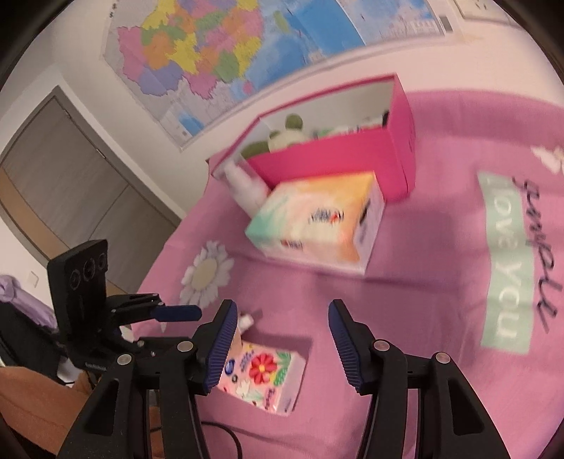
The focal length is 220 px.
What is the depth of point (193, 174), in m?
0.90
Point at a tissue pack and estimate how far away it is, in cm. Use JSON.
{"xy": [322, 222], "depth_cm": 17.6}
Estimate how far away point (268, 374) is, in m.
0.15
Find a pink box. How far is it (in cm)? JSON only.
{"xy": [382, 149], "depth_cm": 16.2}
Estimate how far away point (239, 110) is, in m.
0.46
